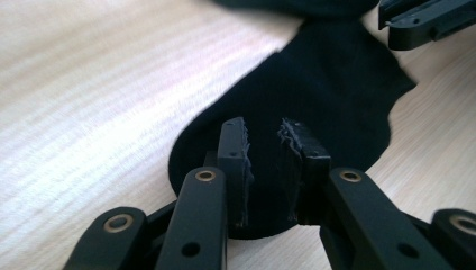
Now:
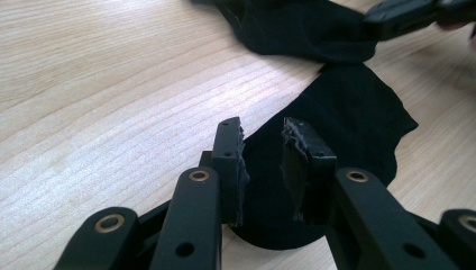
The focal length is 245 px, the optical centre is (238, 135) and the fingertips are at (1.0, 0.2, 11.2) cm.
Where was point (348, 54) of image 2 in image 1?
[335, 8]
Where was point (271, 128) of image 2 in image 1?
[251, 95]
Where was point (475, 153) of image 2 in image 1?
[475, 114]
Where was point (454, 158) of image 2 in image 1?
[454, 119]
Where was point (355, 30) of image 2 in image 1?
out of view
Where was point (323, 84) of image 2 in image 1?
[305, 43]
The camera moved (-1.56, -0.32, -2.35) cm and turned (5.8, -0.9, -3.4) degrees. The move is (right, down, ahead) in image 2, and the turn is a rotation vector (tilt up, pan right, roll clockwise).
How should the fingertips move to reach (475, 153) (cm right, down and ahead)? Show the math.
Same point in image 1: (475, 114)
Lens distortion: small, but the point shifts too little to triangulate reliably
Estimated depth ~ 20.7 cm
Right of the camera ~ 20.3 cm
Down from the camera ~ 1.6 cm
From the fingertips = (right, down, depth) - fingertips = (20.3, 1.6, 20.7) - (1.0, 0.2, 11.2) = (19.3, 1.4, 9.5) cm
If I closed now, would that point be between the fingertips? no
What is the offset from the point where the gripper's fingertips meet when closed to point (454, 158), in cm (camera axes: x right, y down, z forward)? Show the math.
Same point in image 1: (454, 119)
Lens distortion: small
Corrected for the turn = (454, 119) rotated by (-5.8, 0.9, 3.4) degrees = (461, 157)
Shift in x = 461 - 454 = 7 px, too small to triangulate
Estimated depth ~ 19.8 cm
Right of the camera ~ 17.7 cm
Down from the camera ~ 1.9 cm
From the fingertips = (right, down, depth) - fingertips = (17.7, 1.9, 19.8) - (1.0, 0.2, 11.2) = (16.7, 1.7, 8.6) cm
If I closed now, would that point be between the fingertips? no
